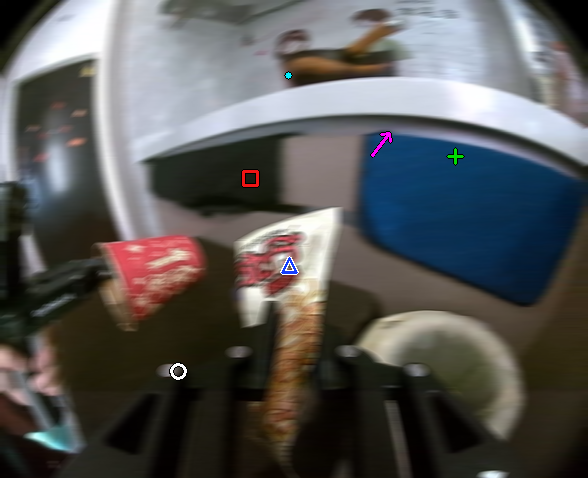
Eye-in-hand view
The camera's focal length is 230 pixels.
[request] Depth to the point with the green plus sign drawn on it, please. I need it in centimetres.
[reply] 21.8
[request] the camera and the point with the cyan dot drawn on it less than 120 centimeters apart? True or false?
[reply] True.
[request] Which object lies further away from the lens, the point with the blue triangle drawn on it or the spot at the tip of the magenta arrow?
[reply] spot at the tip of the magenta arrow
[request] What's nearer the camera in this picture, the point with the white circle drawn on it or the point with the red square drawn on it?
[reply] point with the white circle drawn on it
